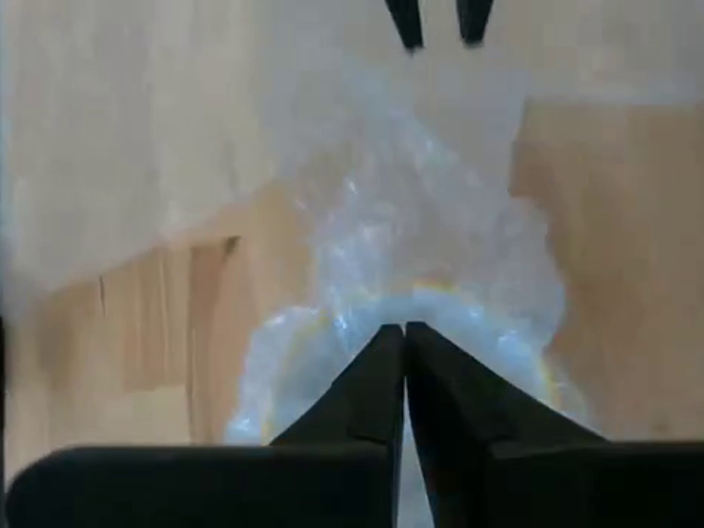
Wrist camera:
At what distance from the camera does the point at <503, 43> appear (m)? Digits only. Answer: 0.254
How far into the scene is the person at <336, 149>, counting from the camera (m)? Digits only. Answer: no person visible
